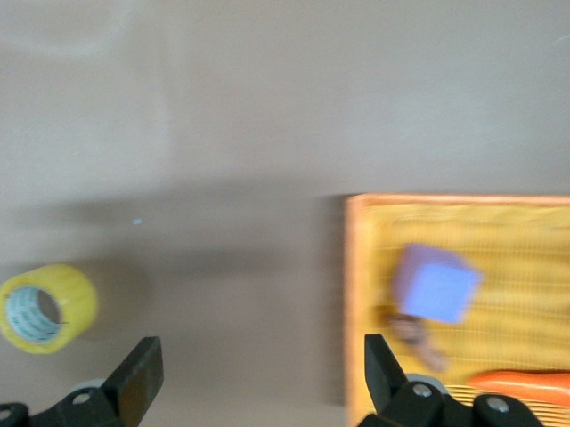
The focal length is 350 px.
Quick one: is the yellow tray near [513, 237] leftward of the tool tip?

no

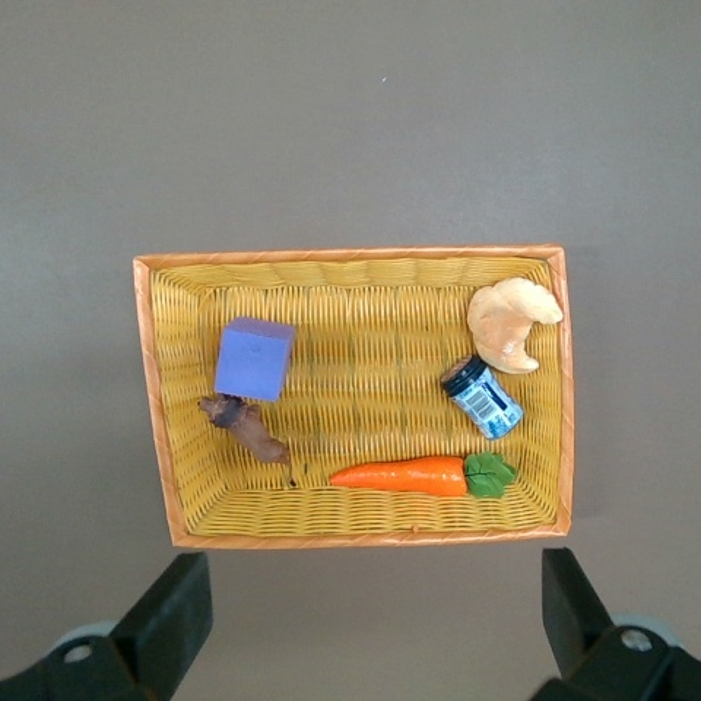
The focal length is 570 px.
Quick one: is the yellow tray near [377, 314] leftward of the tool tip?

yes

